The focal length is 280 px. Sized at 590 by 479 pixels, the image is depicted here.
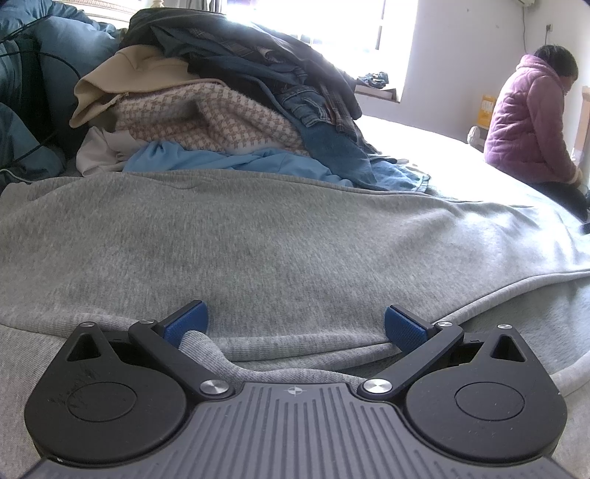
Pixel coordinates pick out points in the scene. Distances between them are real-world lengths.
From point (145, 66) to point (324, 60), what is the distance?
0.303 metres

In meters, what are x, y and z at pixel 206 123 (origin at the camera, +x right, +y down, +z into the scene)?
(-0.123, -0.164, 0.344)

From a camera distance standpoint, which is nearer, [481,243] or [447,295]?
[447,295]

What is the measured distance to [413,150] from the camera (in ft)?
2.176

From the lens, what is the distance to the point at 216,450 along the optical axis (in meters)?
0.040

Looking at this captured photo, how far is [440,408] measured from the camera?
0.048 meters

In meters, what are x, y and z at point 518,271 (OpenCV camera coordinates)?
(0.225, 0.030, 0.208)

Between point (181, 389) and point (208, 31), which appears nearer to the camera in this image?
point (181, 389)

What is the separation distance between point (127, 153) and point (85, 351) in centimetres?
34.1

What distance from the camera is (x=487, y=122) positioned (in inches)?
67.06

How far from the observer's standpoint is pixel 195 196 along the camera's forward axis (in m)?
0.254

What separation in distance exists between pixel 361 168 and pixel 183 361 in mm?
369

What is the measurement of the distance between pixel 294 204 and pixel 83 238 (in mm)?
190

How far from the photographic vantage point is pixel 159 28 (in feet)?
0.989

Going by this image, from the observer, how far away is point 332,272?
0.622 feet

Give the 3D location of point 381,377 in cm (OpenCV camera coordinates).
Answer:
(2.3, 3.7, 6.5)

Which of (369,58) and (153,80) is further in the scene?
(369,58)

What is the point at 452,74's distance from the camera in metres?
1.666

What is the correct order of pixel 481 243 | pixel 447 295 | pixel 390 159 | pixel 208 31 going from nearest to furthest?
pixel 447 295
pixel 481 243
pixel 208 31
pixel 390 159

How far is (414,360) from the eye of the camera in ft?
0.237

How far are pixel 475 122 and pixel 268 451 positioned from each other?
100.99 inches

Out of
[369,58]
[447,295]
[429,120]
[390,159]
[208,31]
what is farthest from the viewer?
[369,58]

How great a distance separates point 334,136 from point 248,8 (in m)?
2.273
